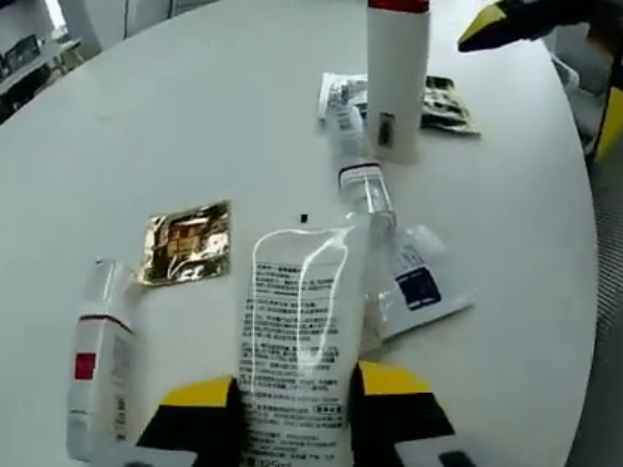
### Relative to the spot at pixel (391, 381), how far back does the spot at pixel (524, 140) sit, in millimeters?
approximately 163 mm

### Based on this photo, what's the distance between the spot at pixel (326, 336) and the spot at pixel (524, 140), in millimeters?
approximately 289 mm

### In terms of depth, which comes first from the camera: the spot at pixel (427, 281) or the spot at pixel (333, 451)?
the spot at pixel (333, 451)

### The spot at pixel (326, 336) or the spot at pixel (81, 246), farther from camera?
the spot at pixel (81, 246)

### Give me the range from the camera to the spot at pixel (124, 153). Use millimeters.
approximately 283 mm

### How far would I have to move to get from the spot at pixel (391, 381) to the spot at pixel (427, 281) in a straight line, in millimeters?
approximately 90 mm

